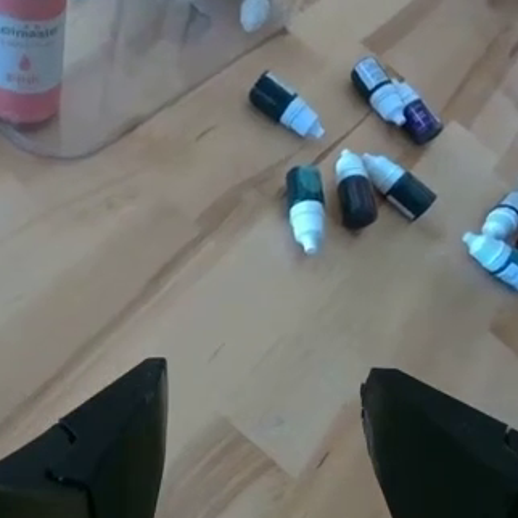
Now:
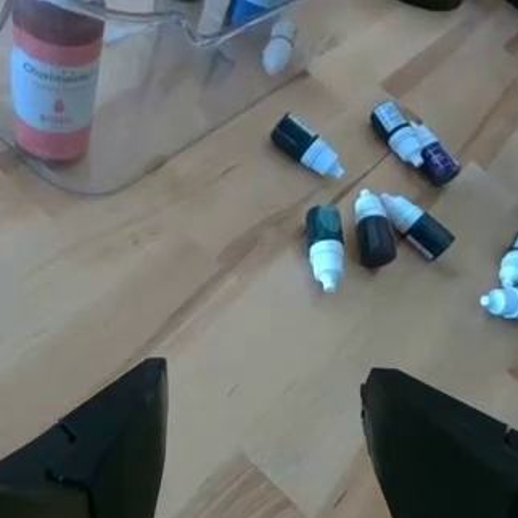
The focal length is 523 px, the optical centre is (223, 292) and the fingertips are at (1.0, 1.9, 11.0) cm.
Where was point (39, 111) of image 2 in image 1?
[4, 70]
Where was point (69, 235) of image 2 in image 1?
[43, 201]
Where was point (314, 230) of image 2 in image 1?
[295, 191]
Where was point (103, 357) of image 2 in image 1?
[82, 322]
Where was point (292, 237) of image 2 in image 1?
[272, 199]
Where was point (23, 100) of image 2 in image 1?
out of view
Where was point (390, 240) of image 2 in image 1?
[371, 200]
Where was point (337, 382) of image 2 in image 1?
[319, 342]
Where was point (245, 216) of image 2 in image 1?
[224, 178]
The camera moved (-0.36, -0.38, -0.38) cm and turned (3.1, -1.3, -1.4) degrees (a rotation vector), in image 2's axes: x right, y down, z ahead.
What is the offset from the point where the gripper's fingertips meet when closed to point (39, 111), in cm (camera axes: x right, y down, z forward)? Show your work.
Same point in image 1: (4, 70)
Lens distortion: small
Without the rotation = (4, 70) rotated by (-3.1, 1.3, 1.4) degrees = (27, 100)
Parallax in x = 27 - 39 = -12 px
Pixels from centre = 27 - 223 = -196 px
Depth = (focal length · move right - pixels from centre · move ahead) / parallax = (523 · (-0.36) - (-196) · (-0.38)) / (-12) = (-188.28 - 74.48) / (-12) = -262.76 / (-12) = 21.9 cm
Right of the camera = (x - centre x) · depth / focal length = (39 - 223) · 21.9 / 523 = -7.7 cm
Down from the camera = (y - centre y) · depth / focal length = (111 - 292) · 21.9 / 523 = -7.6 cm
From the fingertips = (right, down, depth) - fingertips = (-7.7, -7.6, 21.9) - (1.0, 1.9, 11.0) = (-8.7, -9.5, 10.9) cm
Between the fingers? no
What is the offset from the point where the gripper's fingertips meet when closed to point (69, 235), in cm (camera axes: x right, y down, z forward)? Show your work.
Same point in image 1: (43, 201)
Lens distortion: small
Without the rotation = (43, 201) rotated by (-3.1, 1.3, 1.4) degrees = (59, 226)
Parallax in x = 59 - 69 = -10 px
Pixels from centre = 59 - 223 = -164 px
Depth = (focal length · move right - pixels from centre · move ahead) / parallax = (523 · (-0.36) - (-164) · (-0.38)) / (-10) = (-188.28 - 62.32) / (-10) = -250.6 / (-10) = 25.1 cm
Right of the camera = (x - centre x) · depth / focal length = (69 - 223) · 25.1 / 523 = -7.4 cm
Down from the camera = (y - centre y) · depth / focal length = (235 - 292) · 25.1 / 523 = -2.7 cm
From the fingertips = (right, down, depth) - fingertips = (-7.4, -2.7, 25.1) - (1.0, 1.9, 11.0) = (-8.4, -4.6, 14.1) cm
Between the fingers? no
